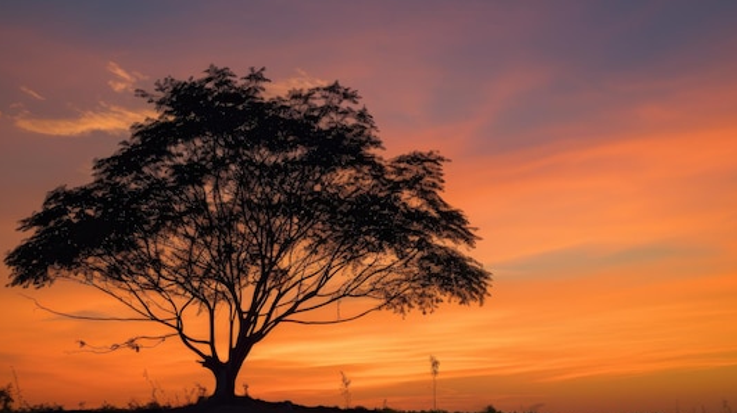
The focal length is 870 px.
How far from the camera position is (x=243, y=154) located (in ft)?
118

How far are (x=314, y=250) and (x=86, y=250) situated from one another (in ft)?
31.3

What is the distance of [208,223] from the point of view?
36.5 meters

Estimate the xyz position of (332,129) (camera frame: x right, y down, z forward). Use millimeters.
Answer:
(-1526, -3256, 37046)

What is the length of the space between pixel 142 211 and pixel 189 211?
1.92 meters

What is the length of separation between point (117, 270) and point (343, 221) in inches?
399

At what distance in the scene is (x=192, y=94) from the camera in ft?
121

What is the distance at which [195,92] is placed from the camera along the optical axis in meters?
37.0

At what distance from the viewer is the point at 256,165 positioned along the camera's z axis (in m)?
35.8

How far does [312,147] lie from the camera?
119ft

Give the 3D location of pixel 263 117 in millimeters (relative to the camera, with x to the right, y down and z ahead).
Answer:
(-4351, -3691, 36176)

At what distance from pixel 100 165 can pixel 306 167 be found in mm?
8963

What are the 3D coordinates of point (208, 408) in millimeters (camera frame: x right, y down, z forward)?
(-5928, 7498, 32411)

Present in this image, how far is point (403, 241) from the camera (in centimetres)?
3712

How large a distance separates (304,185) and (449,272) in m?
7.41

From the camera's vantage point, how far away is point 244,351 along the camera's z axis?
36397mm

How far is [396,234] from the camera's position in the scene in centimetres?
3691

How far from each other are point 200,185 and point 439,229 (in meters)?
10.4
